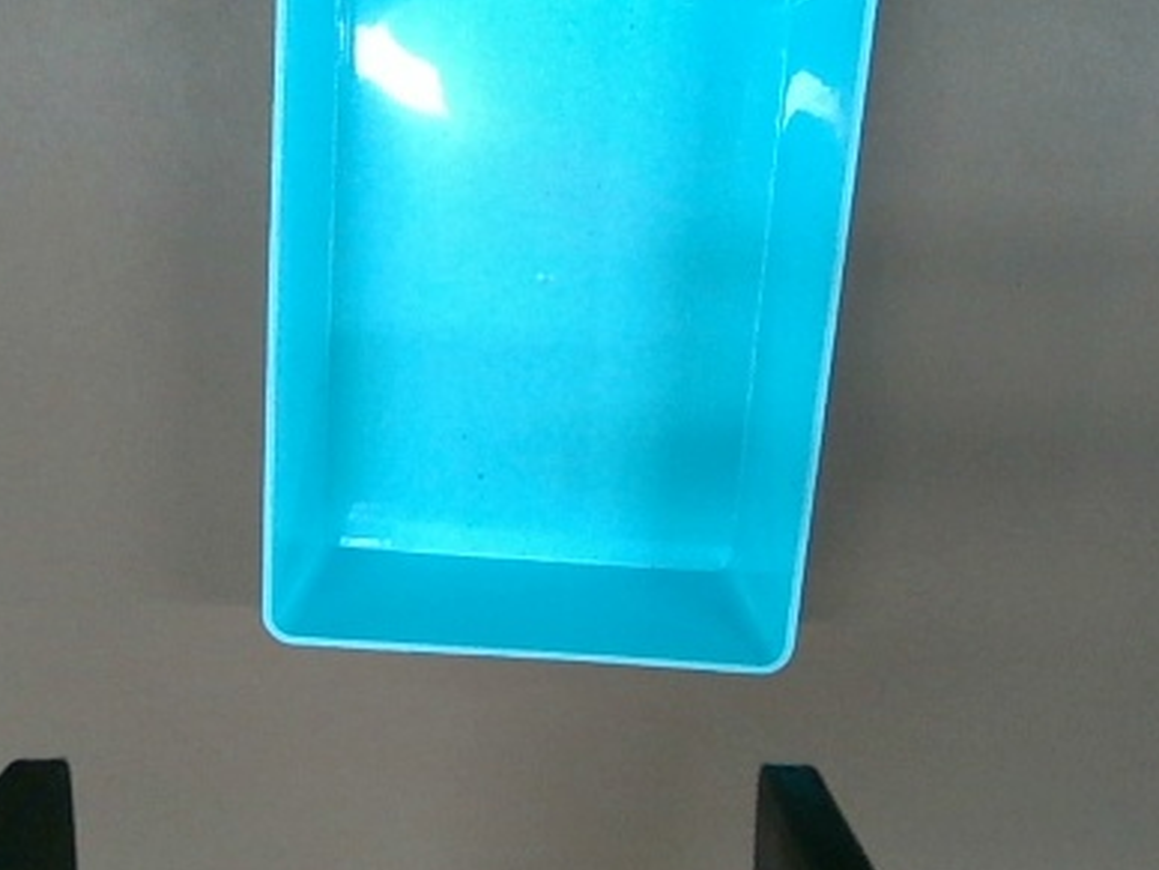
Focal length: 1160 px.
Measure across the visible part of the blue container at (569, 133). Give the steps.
Real size ≈ 24.7 cm
Edge pixels: (274, 270), (838, 301)
Size in the image = √((838 - 274)² + (301 - 270)²) = 565 px
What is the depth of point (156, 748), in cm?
64.8
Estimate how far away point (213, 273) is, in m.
0.593
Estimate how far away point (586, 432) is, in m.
0.607
